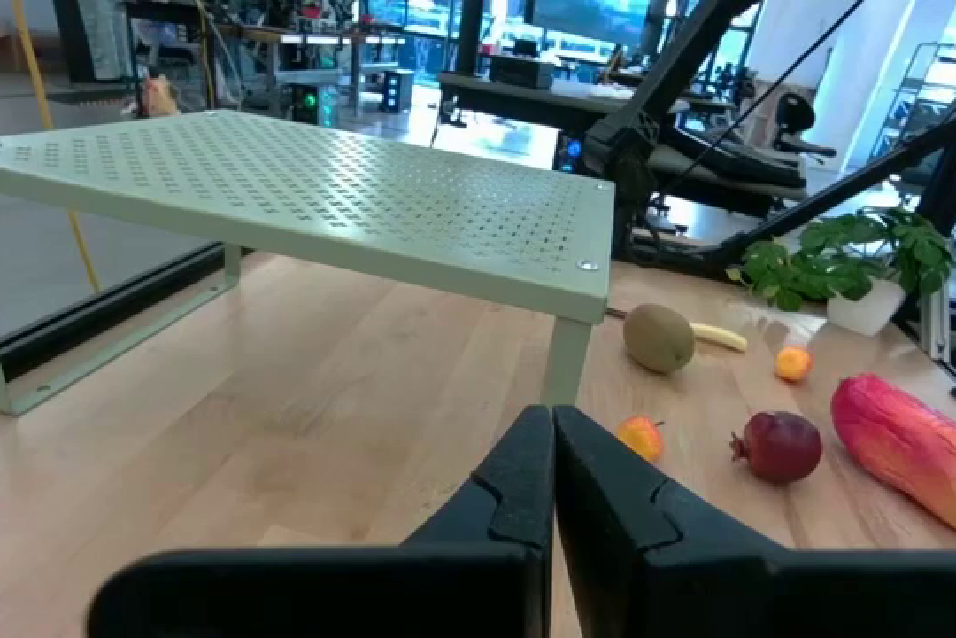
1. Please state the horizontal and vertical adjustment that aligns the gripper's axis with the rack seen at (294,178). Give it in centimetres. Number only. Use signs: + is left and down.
(11.5, -2.6)
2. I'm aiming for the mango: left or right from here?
right
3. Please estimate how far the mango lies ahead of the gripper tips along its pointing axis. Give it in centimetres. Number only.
22.0
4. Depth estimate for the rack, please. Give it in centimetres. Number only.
29.8
